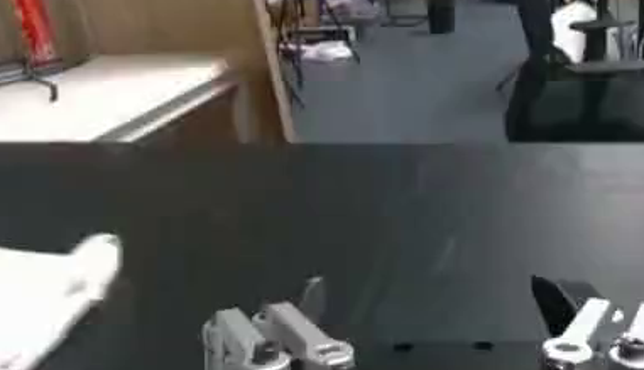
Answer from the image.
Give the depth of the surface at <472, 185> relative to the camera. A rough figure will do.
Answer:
About 20 inches
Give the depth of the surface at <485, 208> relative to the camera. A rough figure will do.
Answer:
About 18 inches
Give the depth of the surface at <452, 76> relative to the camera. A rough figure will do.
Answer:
About 148 inches
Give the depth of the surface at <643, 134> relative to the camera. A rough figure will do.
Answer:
About 55 inches
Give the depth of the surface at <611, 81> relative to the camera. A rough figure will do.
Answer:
About 53 inches
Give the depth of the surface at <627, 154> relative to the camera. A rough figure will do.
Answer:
About 20 inches
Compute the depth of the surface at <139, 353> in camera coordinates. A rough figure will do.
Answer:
About 15 inches
